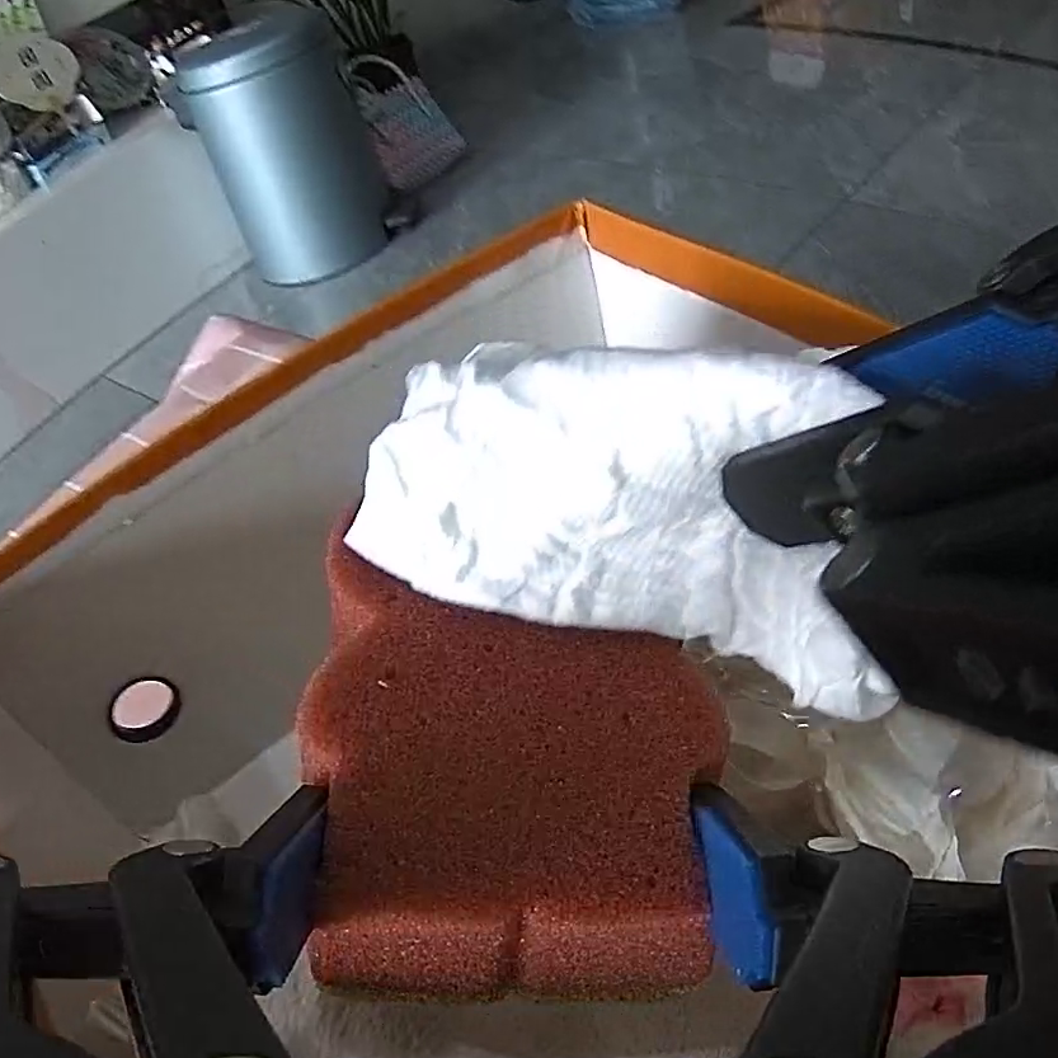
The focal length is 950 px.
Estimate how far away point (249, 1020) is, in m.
0.068
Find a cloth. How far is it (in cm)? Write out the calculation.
Pixel: (539, 487)
Opposite edges: (617, 628), (698, 352)
Apparent size = sqrt((698 - 617)^2 + (628 - 352)^2) = 288 px
Physical size ≈ 4.7 cm
Depth = focal length * physical size / apparent size = 950 * 4.7 / 288 = 15.5 cm
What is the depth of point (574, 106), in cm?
164.3
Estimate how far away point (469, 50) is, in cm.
194.6
